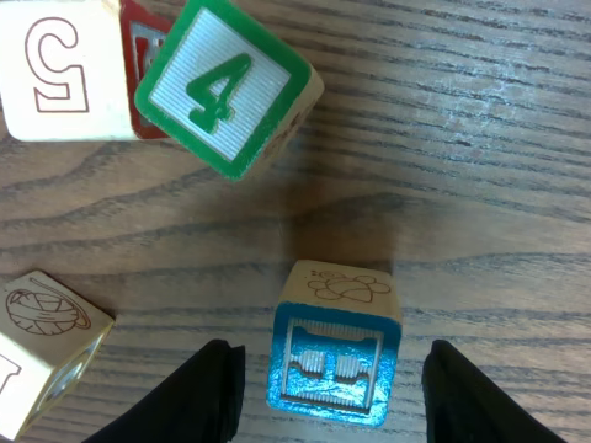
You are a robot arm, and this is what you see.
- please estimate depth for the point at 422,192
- 11.2 cm.
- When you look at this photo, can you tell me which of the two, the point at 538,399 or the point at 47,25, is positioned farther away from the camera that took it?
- The point at 538,399.
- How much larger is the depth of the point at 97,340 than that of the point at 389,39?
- 2.6 cm.
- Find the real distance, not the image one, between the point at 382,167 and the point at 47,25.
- 8.6 cm.
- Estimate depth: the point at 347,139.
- 11.2 cm.
